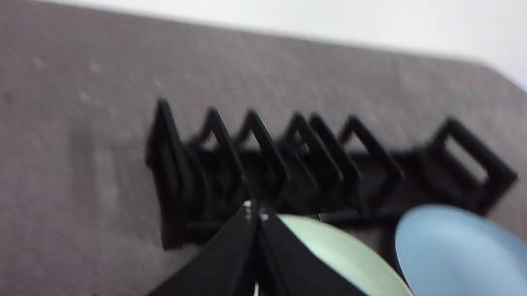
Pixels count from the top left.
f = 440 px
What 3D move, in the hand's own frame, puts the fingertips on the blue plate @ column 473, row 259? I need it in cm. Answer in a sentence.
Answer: You'd move 23.1 centimetres right, 22.5 centimetres down and 27.9 centimetres forward.
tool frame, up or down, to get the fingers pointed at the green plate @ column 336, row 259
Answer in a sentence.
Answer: You'd move down.
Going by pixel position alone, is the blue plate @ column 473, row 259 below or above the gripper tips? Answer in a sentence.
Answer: The blue plate @ column 473, row 259 appears below the gripper tips in the 2D image.
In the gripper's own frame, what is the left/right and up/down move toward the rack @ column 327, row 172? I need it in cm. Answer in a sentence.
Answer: Aligning the claw with the rack @ column 327, row 172 in the gripper's frame takes 6.8 centimetres right and 11.6 centimetres down.
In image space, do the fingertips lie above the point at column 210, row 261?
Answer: Yes.
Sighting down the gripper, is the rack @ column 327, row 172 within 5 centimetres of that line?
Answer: no
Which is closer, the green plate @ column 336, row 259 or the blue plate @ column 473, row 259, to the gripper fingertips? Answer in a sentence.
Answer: Pretty sure it's the green plate.
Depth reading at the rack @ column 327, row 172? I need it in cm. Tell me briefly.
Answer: Close to 42.2 centimetres.
